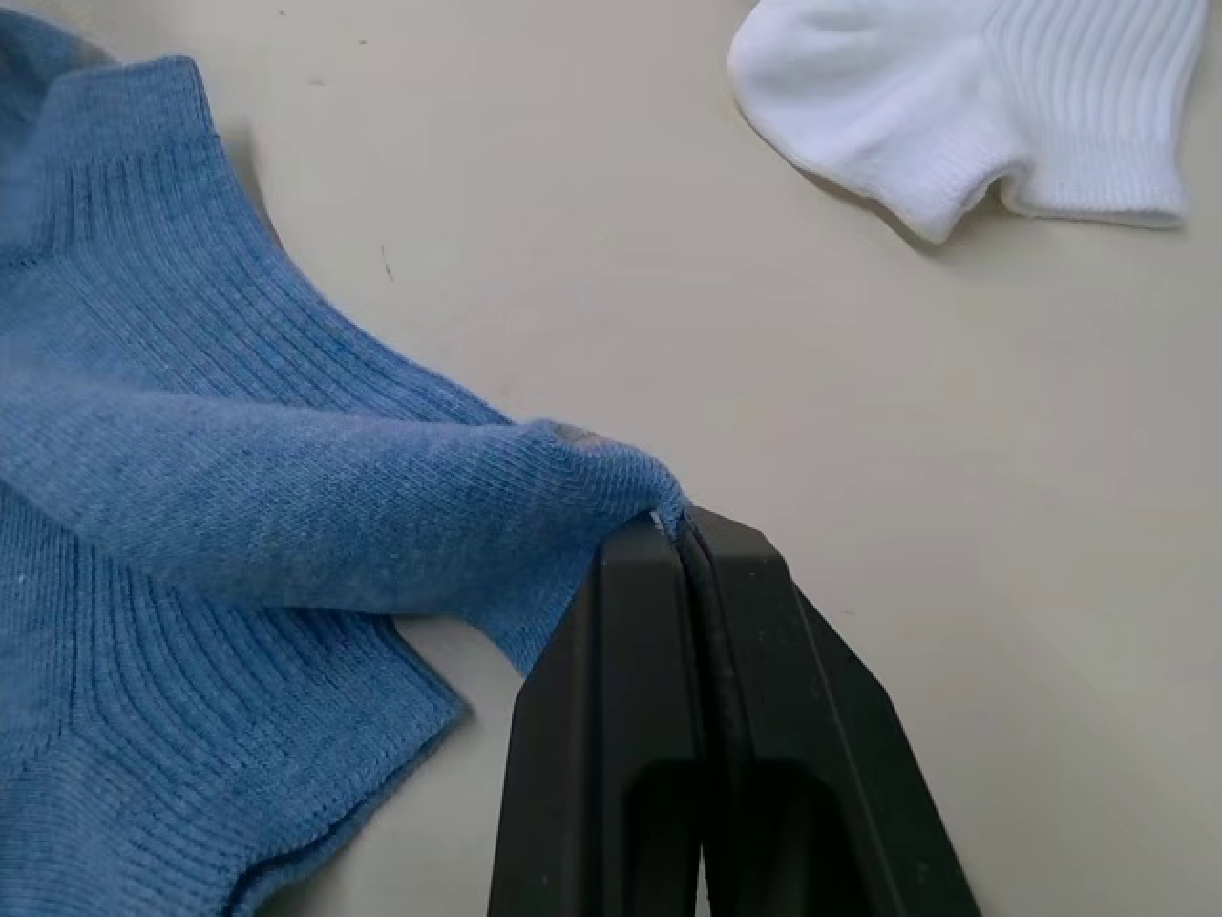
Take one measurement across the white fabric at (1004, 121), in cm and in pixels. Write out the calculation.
True size ≈ 8.7 cm
Edges: (751, 121), (1179, 121)
Size in pixels = 1179 - 751 = 428 px
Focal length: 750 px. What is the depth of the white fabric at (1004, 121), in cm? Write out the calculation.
Distance from the camera = focal length × true size / size in pixels = 750 × 8.7 / 428 = 15.2 cm
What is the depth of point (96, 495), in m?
0.104
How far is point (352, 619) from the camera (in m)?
0.115
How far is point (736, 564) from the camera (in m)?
0.073
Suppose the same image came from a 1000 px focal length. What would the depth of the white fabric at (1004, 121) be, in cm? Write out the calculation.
Distance from the camera = focal length × true size / size in pixels = 1000 × 8.7 / 428 = 20.3 cm
